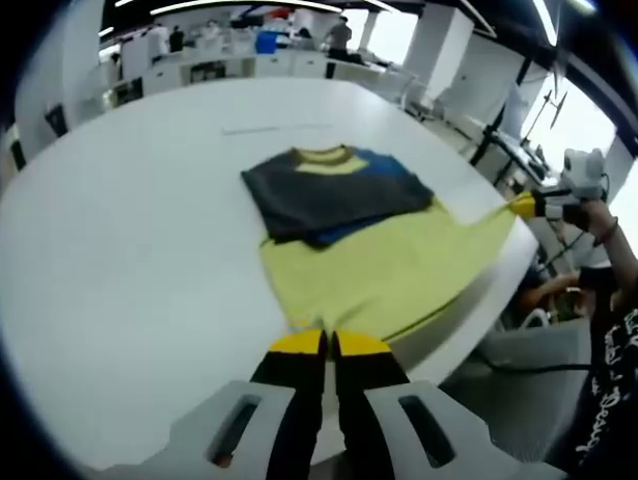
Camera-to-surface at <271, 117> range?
504 mm
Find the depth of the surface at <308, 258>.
268 mm
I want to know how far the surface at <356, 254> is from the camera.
285 mm
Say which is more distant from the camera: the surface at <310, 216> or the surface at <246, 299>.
the surface at <310, 216>
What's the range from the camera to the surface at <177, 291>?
209 mm
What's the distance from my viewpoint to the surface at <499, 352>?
195 mm
